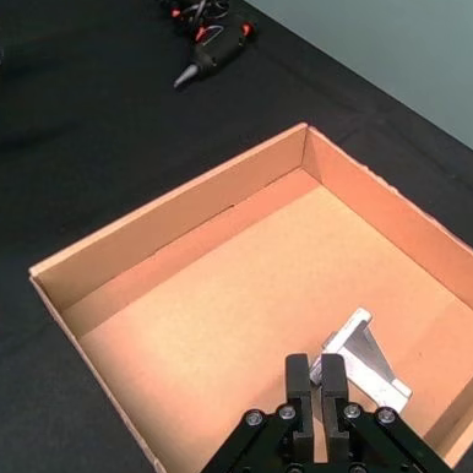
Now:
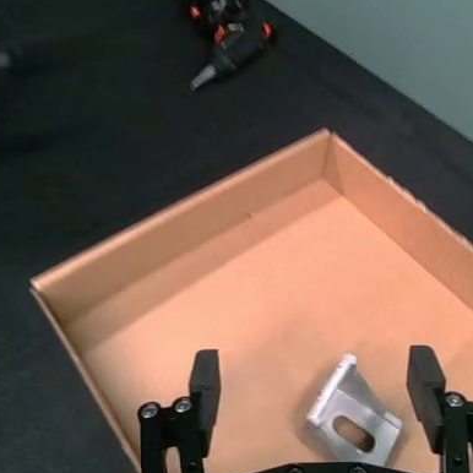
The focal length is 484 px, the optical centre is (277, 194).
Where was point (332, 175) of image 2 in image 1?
[311, 165]
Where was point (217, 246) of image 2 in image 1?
[203, 235]
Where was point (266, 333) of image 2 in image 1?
[252, 313]
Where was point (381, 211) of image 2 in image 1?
[358, 197]
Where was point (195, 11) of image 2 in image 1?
[176, 12]
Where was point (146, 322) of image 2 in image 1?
[138, 307]
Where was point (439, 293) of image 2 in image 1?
[413, 272]
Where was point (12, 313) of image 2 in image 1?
[9, 302]
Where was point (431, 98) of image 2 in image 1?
[408, 93]
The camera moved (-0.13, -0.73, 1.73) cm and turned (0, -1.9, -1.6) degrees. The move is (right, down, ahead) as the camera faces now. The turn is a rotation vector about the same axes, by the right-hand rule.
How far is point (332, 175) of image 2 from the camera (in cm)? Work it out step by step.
Same point in image 1: (311, 165)
Lens distortion: small
Without the rotation = (311, 165) rotated by (0, 1.9, 1.6) degrees = (328, 166)
Parallax in y = 166 - 175 = -9 px, too small to triangulate
Depth ≈ 34.1 cm
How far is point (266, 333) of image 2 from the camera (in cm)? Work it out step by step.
Same point in image 1: (252, 313)
Lens distortion: small
Without the rotation = (252, 313) rotated by (0, 1.9, 1.6) degrees = (265, 312)
Parallax in y = 312 - 333 = -21 px
Pixels from centre = 312 - 194 = 118 px
Depth = (focal length * move down - pixels from centre * move ahead) / parallax = (484 * (-0.73) - 118 * 1.73) / (-21) = (-353.32 - 204.14) / (-21) = -557.46 / (-21) = 26.5 cm
